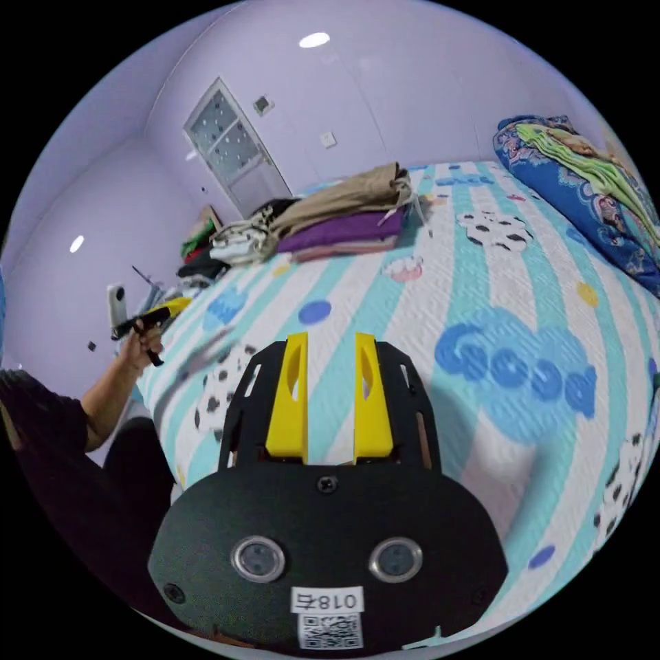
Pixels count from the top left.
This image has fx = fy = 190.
What depth does the camera see point (x=282, y=429) at? In centimetres, please. Reply in plain English.
Answer: I'd say 7 cm.
Let me know the depth of point (x=357, y=271). In centimetres, please. Reply in plain English.
Answer: 37 cm, roughly.
Work out which of point (x=481, y=421) and point (x=185, y=278) is closer to the camera. Reply in plain English.
Answer: Point (x=481, y=421) is nearer.
What distance is there between point (x=357, y=271) and point (x=282, y=429)? In centimetres, please. Reply in plain English.
Answer: I'd say 36 cm.
Compute the norm of the vector from point (x=481, y=421) to point (x=358, y=189). In centimetres, please. Reply in plain English.
Answer: My estimate is 49 cm.
I'd like to know the distance between point (x=185, y=278) and point (x=346, y=296). In centimetres, please. Reply in plain English.
Answer: Straight line: 93 cm.
Under 60 cm from the camera, point (x=346, y=296)? (Y/N)
Answer: Y
